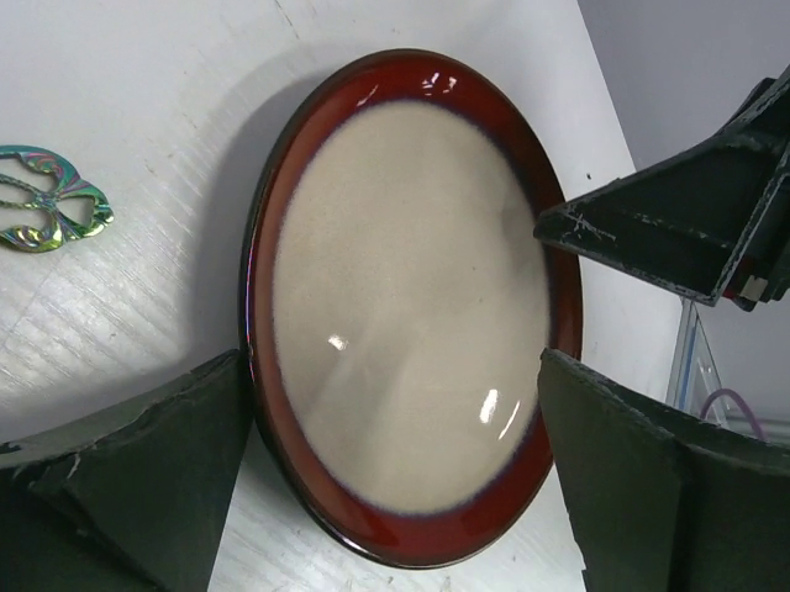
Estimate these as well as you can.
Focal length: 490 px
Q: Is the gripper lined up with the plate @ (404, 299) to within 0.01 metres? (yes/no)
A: No
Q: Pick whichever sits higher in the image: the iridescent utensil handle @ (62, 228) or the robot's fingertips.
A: The iridescent utensil handle @ (62, 228)
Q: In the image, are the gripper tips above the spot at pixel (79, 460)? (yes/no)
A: Yes
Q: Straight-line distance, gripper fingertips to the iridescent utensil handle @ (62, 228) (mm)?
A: 95 millimetres
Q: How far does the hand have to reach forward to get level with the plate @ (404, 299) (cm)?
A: 4.8 centimetres
